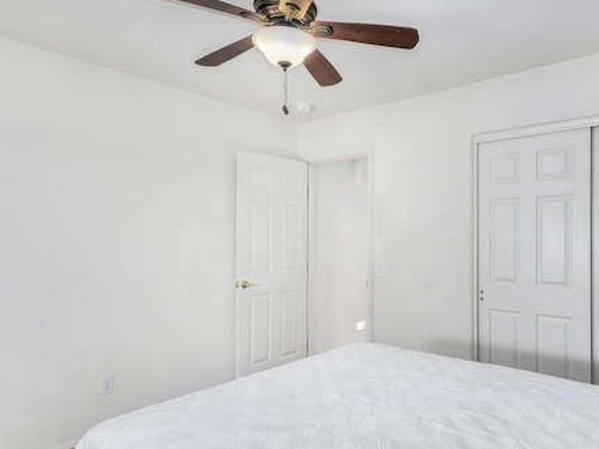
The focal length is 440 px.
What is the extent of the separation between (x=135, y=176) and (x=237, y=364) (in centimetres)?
161

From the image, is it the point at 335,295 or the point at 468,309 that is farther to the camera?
the point at 335,295

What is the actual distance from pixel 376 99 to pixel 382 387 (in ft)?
7.73

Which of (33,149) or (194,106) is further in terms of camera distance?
(194,106)

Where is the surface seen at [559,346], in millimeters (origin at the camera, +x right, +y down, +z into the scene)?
(1649, 772, 2581)

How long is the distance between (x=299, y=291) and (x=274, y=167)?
1149 millimetres

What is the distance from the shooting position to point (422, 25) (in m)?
2.24

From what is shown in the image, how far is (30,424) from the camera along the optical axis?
270 cm

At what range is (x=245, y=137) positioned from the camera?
3.82 m

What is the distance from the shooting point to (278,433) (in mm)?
1424

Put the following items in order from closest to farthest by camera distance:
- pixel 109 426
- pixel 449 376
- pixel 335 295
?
pixel 109 426
pixel 449 376
pixel 335 295

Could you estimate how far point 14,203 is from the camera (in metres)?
2.68

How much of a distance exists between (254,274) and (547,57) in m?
2.63

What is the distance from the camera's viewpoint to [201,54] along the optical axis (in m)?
2.76

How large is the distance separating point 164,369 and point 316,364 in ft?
4.97

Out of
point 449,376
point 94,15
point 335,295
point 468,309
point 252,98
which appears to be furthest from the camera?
point 335,295

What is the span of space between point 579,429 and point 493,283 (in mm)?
1632

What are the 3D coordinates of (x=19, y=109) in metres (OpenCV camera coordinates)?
(-1.55, -0.64, 2.72)

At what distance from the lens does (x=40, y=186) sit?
2.77 meters

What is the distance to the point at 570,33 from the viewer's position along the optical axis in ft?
7.29

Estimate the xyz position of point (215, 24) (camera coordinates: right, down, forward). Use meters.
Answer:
(-0.41, -1.02, 2.35)

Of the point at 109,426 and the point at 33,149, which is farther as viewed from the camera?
the point at 33,149

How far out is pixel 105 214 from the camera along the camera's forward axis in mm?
3020
